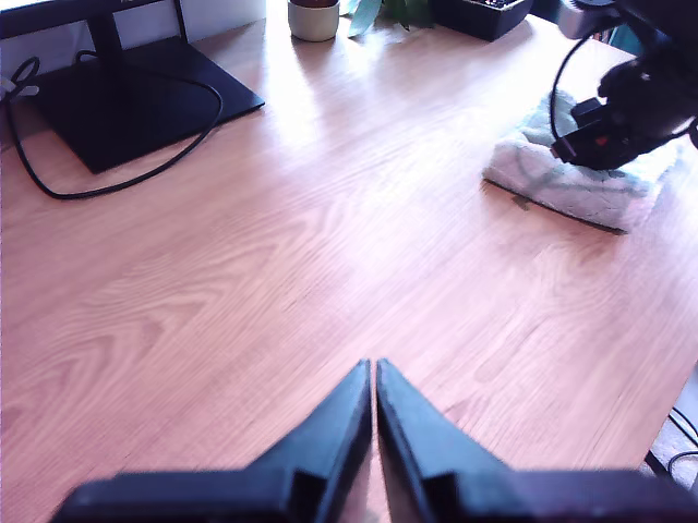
Query: How far from the camera would you say the towel near (572, 175) is?
Result: 41.0 cm
Query: Which is nearest the camera out of the point at (650, 105) and the point at (71, 146)?
Result: the point at (650, 105)
Query: Distance from the point at (628, 214) to the towel near (572, 175)?
Result: 5.4 cm
Query: Estimate depth: the point at (312, 371).
Result: 31.5 cm
Query: Looking at this photo, is the point at (161, 31) or the point at (628, 214) farther from where the picture was taken?
Result: the point at (161, 31)
Query: I want to know how far the point at (630, 457) is from the camera.
Result: 29.3 cm
